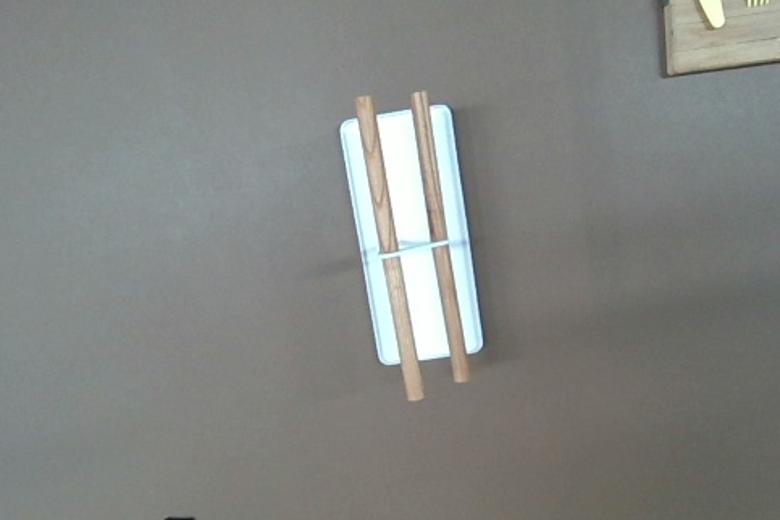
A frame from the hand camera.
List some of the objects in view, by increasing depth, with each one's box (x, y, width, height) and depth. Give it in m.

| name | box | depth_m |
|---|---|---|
| brown wooden stick | [410, 92, 60, 291] | 0.489 |
| white rectangular tray | [341, 105, 142, 260] | 0.583 |

